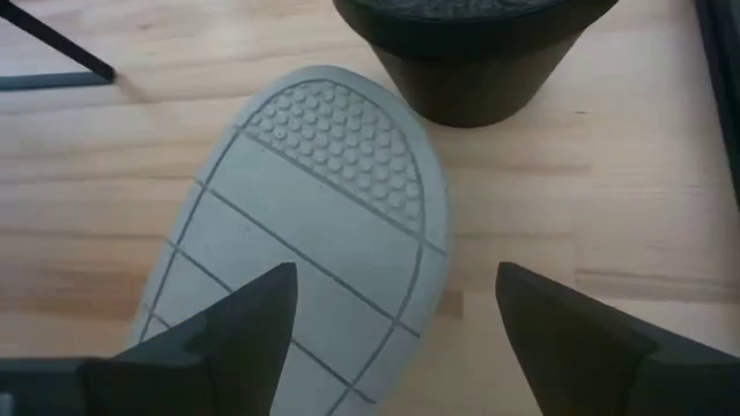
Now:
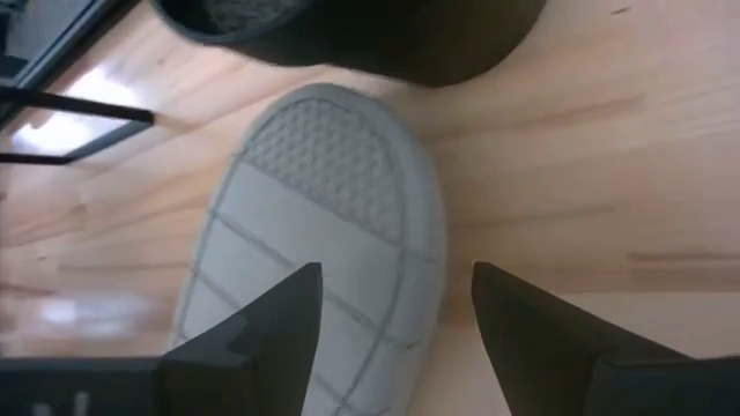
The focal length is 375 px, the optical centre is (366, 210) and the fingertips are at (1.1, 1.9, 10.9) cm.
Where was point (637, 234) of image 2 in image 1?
[582, 254]
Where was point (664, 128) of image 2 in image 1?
[603, 189]
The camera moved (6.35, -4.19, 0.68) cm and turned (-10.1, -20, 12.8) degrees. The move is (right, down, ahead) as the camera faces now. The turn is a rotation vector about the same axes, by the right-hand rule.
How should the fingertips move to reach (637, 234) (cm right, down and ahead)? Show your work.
In image 1: (582, 254)
Lens distortion: small
Without the rotation = (582, 254) rotated by (10.1, 20, -12.8) degrees = (812, 106)
Parallax in x = 812 - 637 = 175 px
Pixels from centre = 812 - 366 = 446 px
Depth = (focal length * move right - pixels from centre * move ahead) / parallax = (375 * 6.35 - 446 * 0.68) / 175 = (2381.25 - 303.28) / 175 = 2077.97 / 175 = 11.9 cm
Right of the camera = (x - centre x) * depth / focal length = (637 - 366) * 11.9 / 375 = 8.6 cm
Down from the camera = (y - centre y) * depth / focal length = (234 - 210) * 11.9 / 375 = 0.8 cm
Offset = (right, down, depth) - fingertips = (8.6, 0.8, 11.9) - (1.1, 1.9, 10.9) = (7.5, -1.1, 1.0) cm
Between the fingers? no
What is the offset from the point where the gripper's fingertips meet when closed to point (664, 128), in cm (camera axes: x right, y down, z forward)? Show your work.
In image 1: (603, 189)
Lens distortion: small
Without the rotation = (603, 189) rotated by (10.1, 20, -12.8) degrees = (844, 4)
Parallax in x = 844 - 664 = 180 px
Pixels from centre = 844 - 366 = 478 px
Depth = (focal length * move right - pixels from centre * move ahead) / parallax = (375 * 6.35 - 478 * 0.68) / 180 = (2381.25 - 325.04) / 180 = 2056.21 / 180 = 11.4 cm
Right of the camera = (x - centre x) * depth / focal length = (664 - 366) * 11.4 / 375 = 9.1 cm
Down from the camera = (y - centre y) * depth / focal length = (128 - 210) * 11.4 / 375 = -2.5 cm
Offset = (right, down, depth) - fingertips = (9.1, -2.5, 11.4) - (1.1, 1.9, 10.9) = (8.0, -4.4, 0.5) cm
Between the fingers? no
